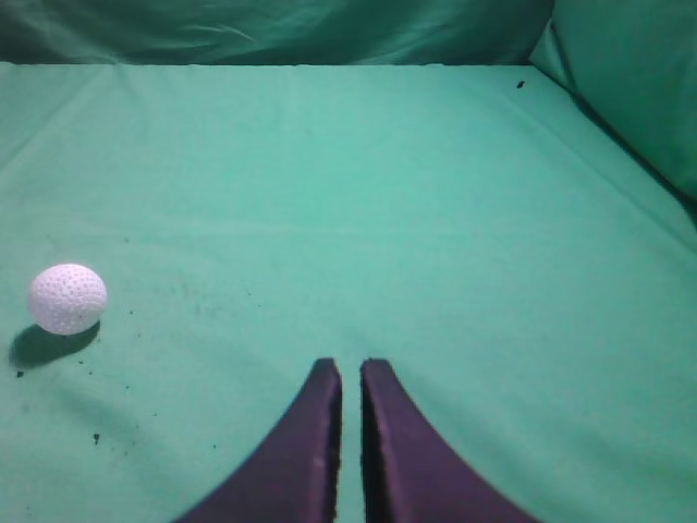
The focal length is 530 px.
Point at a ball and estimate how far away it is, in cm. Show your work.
Location: (66, 298)
Endpoints: (68, 264), (68, 336)
Apparent size = 336 - 264 = 72 px
True size ≈ 4.0 cm
Distance from the camera = focal length · true size / apparent size = 530 · 4.0 / 72 = 29.4 cm
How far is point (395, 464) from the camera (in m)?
0.075
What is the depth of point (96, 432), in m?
0.259
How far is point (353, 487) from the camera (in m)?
0.238
